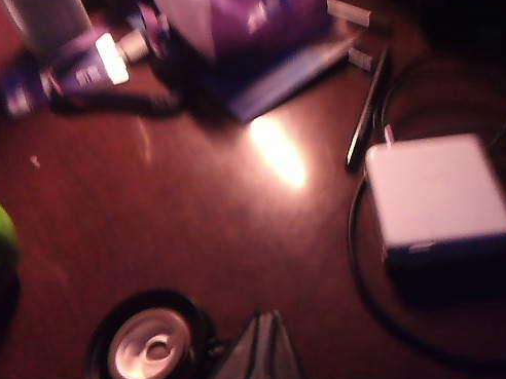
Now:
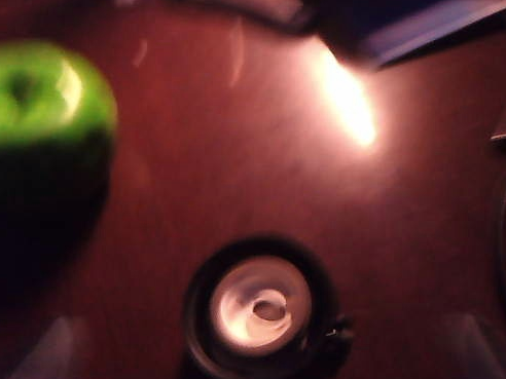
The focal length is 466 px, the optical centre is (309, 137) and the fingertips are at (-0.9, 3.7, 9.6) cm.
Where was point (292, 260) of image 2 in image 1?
[171, 304]
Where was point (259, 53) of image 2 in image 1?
[140, 137]
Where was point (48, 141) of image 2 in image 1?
out of view
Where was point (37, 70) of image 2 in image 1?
out of view
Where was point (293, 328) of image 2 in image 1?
[175, 357]
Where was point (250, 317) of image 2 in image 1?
[144, 361]
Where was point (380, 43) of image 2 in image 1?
[238, 107]
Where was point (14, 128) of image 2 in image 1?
out of view
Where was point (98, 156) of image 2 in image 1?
out of view
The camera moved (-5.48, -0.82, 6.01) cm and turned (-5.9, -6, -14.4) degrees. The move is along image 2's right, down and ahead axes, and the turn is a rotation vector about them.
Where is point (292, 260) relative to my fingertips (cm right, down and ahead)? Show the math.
Match in image 1: (171, 304)
Lens distortion: small
Without the rotation = (171, 304) rotated by (5.9, 6, 14.4) degrees = (196, 217)
Shift in x = 196 - 292 = -96 px
Pixels from centre = 196 - 309 = -113 px
Depth = (focal length * move right - pixels from centre * move ahead) / shift = (466 * (-5.48) - (-113) * 6.01) / (-96) = (-2553.68 - (-679.13)) / (-96) = -1874.55 / (-96) = 19.5 cm
Right of the camera = (x - centre x) * depth / focal length = (292 - 309) * 19.5 / 466 = -0.7 cm
Down from the camera = (y - centre y) * depth / focal length = (260 - 137) * 19.5 / 466 = 5.1 cm
From the fingertips = (right, down, depth) - fingertips = (-0.7, 5.1, 19.5) - (-0.9, 3.7, 9.6) = (0.2, 1.4, 9.9) cm
Between the fingers? no
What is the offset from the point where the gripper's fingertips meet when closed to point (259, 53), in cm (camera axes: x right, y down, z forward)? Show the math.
Match in image 1: (140, 137)
Lens distortion: small
Without the rotation = (140, 137) rotated by (5.9, 6, 14.4) degrees = (203, 55)
Shift in x = 203 - 259 = -56 px
Pixels from centre = 203 - 309 = -106 px
Depth = (focal length * move right - pixels from centre * move ahead) / shift = (466 * (-5.48) - (-106) * 6.01) / (-56) = (-2553.68 - (-637.06)) / (-56) = -1916.62 / (-56) = 34.2 cm
Right of the camera = (x - centre x) * depth / focal length = (259 - 309) * 34.2 / 466 = -3.7 cm
Down from the camera = (y - centre y) * depth / focal length = (53 - 137) * 34.2 / 466 = -6.2 cm
From the fingertips = (right, down, depth) - fingertips = (-3.7, -6.2, 34.2) - (-0.9, 3.7, 9.6) = (-2.8, -9.9, 24.6) cm
Between the fingers? no
